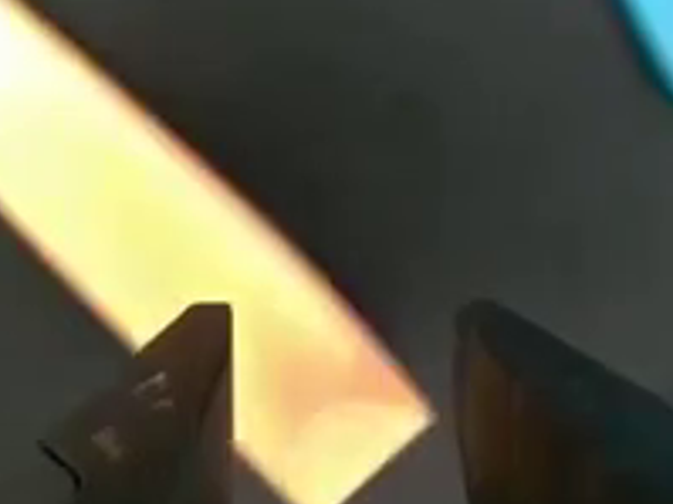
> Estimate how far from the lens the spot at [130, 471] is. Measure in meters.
About 0.070 m
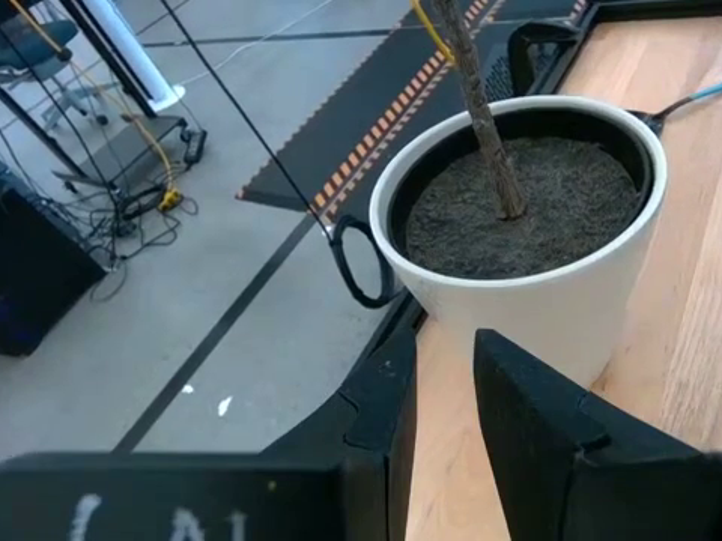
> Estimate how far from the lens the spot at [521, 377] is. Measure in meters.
About 0.078 m
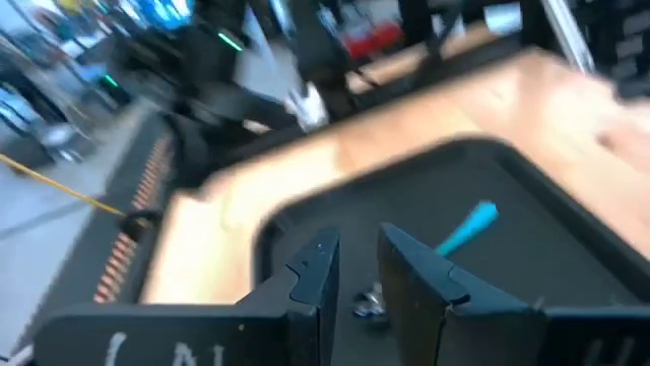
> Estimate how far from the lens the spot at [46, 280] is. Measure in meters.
About 2.018 m
